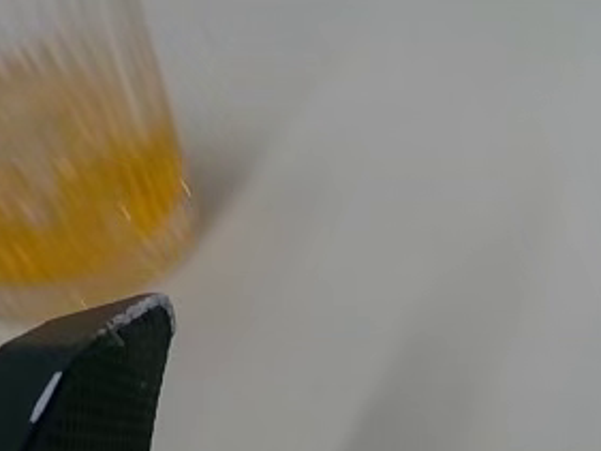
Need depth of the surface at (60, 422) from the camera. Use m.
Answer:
Approximately 0.070 m.
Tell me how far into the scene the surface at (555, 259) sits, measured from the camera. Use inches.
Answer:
Approximately 7.4 in.
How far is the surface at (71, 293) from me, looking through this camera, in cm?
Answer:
Approximately 20.3 cm.
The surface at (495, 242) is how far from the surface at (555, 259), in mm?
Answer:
Approximately 15 mm.
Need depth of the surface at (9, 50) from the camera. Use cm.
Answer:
Approximately 16.6 cm.
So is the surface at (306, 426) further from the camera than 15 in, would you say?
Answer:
No.
